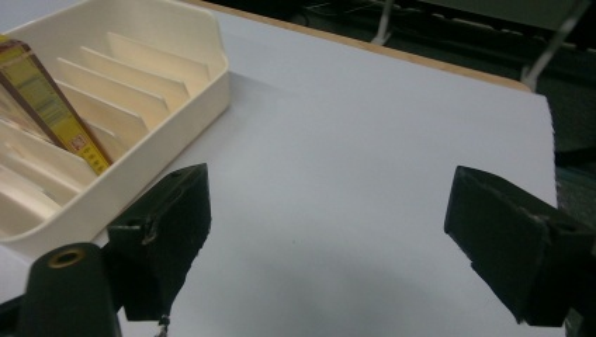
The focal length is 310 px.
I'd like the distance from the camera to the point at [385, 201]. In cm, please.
25.9 centimetres

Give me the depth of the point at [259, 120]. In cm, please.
32.0 centimetres

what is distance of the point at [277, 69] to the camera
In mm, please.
382 millimetres

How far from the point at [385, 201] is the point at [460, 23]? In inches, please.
83.0 inches

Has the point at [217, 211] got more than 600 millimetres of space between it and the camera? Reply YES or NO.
NO

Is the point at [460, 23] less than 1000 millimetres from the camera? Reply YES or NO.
NO

